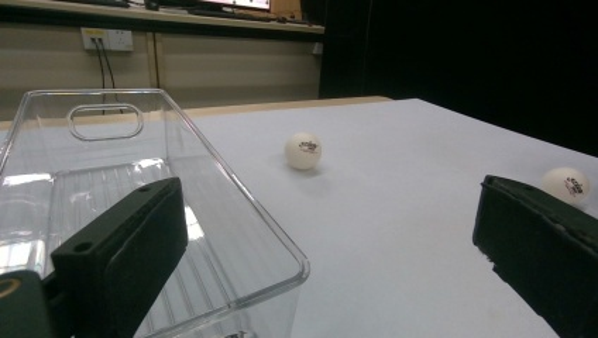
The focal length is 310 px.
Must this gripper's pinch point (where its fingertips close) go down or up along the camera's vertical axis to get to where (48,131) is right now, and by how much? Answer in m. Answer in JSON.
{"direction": "up", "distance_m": 0.039}

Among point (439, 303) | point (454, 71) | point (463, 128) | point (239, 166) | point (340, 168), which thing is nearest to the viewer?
point (439, 303)

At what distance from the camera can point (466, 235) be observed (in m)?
0.26

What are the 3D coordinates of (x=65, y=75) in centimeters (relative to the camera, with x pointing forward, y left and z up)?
(120.7, 93.0, 37.5)

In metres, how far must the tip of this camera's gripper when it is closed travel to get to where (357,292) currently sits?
0.11

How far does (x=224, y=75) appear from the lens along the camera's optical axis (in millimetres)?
1574

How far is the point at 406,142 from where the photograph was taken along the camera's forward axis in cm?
44.9

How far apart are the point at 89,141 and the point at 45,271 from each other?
0.13 meters

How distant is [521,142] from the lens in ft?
1.68

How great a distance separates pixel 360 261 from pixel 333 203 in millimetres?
73

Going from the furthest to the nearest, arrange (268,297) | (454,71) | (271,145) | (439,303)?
(454,71)
(271,145)
(439,303)
(268,297)

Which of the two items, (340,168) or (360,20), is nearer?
(340,168)

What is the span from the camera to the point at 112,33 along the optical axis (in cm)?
120.4

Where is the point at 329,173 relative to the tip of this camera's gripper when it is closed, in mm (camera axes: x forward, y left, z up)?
(220, -23, 2)

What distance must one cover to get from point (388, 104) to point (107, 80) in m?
1.23

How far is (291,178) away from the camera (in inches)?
12.40

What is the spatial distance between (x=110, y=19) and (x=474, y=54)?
1329 millimetres

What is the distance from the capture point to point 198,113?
1.701ft

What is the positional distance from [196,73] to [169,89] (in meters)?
0.15

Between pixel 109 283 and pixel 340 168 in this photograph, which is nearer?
pixel 109 283

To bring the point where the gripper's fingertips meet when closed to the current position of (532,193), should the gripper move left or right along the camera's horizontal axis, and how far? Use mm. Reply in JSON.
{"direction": "right", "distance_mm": 46}

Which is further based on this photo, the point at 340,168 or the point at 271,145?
the point at 271,145

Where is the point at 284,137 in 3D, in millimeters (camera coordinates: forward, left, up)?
(408, 20, 43)

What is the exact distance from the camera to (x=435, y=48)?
107.6 centimetres

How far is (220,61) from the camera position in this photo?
1530 millimetres

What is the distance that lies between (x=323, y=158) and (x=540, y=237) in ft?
1.01

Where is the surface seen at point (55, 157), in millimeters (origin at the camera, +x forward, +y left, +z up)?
(266, 214, 11)
